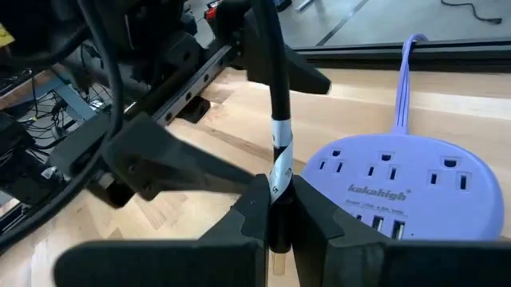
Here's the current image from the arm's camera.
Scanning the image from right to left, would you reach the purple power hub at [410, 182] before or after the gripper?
before
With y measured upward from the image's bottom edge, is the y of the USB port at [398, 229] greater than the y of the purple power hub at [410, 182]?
no
